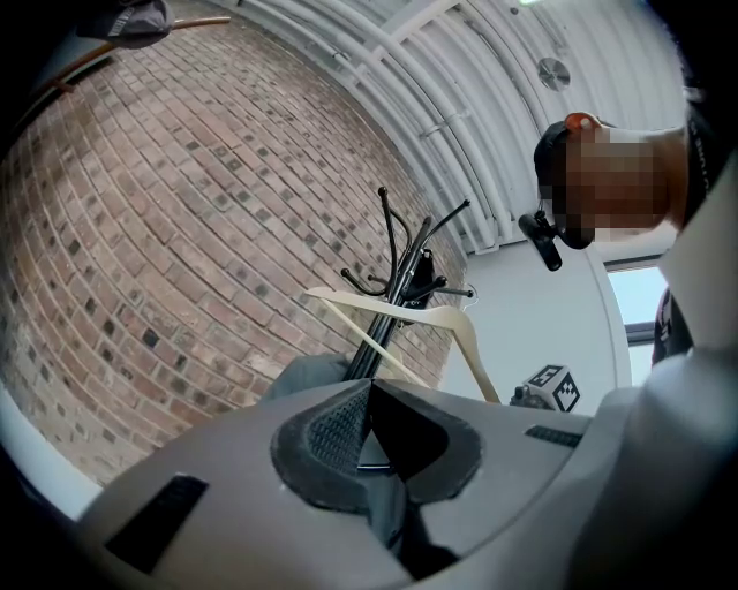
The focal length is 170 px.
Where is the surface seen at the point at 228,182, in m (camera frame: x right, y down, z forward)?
(-0.438, -0.348, 0.395)

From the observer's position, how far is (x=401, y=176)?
3.295 ft

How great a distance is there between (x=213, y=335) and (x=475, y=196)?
157.9 centimetres

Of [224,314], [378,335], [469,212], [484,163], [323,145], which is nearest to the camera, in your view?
[378,335]

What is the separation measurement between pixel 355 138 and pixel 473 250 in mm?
1446

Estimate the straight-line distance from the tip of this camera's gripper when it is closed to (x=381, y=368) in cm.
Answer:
67.5

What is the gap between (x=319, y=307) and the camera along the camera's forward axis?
1.892ft

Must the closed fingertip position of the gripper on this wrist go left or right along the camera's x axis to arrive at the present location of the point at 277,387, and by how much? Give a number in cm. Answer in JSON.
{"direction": "left", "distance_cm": 24.1}

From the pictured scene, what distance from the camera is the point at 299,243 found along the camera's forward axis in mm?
545

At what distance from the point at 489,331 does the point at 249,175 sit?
1.564 meters

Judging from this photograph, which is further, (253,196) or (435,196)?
(435,196)

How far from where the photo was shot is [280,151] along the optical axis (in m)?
0.505

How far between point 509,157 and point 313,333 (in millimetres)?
1855

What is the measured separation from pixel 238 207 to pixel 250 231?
86mm

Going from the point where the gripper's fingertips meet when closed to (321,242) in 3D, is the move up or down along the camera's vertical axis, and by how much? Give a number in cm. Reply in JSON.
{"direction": "up", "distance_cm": 24.1}

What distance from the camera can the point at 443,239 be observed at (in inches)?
50.38

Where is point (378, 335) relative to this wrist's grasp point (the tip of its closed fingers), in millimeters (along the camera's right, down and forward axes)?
(9, 31, 237)

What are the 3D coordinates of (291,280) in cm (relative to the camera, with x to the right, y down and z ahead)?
(-24.9, -4.4, 52.0)

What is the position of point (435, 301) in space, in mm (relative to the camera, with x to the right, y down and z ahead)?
(423, 45, 1089)

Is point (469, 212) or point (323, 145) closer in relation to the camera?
point (323, 145)

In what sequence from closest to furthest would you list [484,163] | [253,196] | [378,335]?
1. [378,335]
2. [253,196]
3. [484,163]

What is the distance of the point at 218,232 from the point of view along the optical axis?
1.255ft

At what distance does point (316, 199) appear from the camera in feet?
1.962

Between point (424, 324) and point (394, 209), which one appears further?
point (394, 209)

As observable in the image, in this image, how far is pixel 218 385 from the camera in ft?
1.140

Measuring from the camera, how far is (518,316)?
1.019 m

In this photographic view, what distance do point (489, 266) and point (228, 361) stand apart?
1866mm
